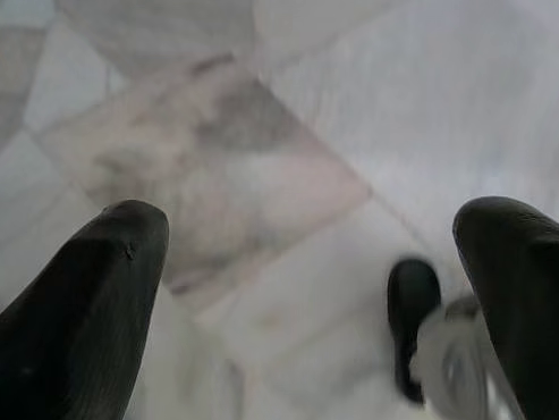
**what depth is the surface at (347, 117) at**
The camera is 66.0 cm from the surface at (347, 117).

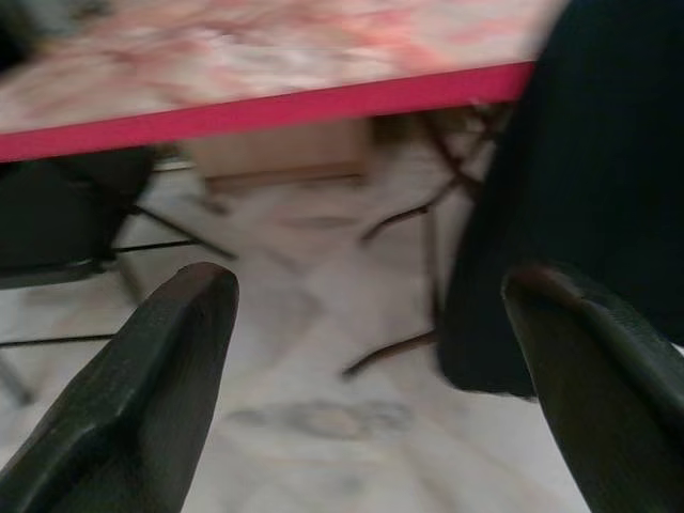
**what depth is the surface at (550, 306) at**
The camera is 8.2 cm from the surface at (550, 306).

